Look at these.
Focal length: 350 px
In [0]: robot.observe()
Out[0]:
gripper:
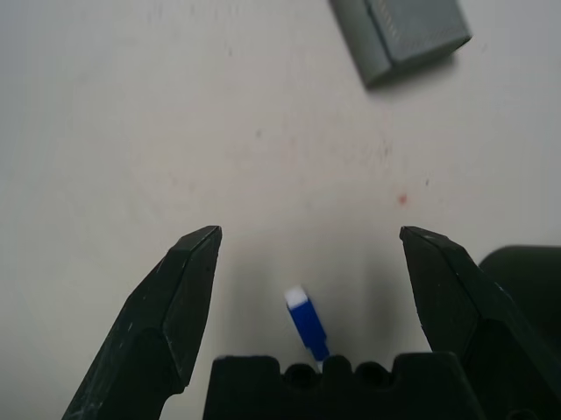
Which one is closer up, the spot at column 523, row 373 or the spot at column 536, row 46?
the spot at column 523, row 373
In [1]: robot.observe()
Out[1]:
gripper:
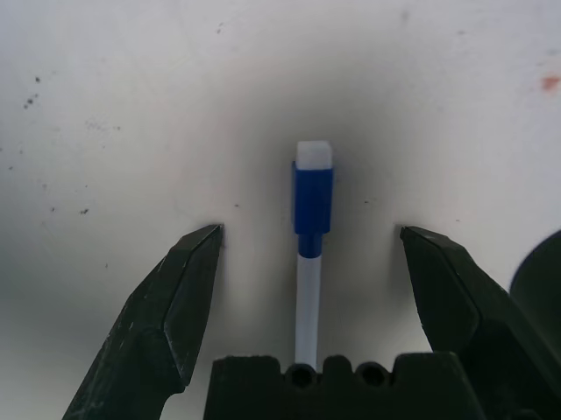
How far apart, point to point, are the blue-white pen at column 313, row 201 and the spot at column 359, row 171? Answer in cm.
2.0 cm
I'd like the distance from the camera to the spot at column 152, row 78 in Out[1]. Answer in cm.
10.4 cm
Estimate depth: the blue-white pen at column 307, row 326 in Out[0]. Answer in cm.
18.5 cm
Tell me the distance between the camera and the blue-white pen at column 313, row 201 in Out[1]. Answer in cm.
11.8 cm
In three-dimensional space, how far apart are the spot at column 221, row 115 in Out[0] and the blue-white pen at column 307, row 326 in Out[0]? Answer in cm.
12.2 cm
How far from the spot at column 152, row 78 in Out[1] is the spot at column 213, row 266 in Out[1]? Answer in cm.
6.2 cm
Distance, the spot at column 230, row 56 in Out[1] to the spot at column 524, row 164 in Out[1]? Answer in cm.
11.0 cm
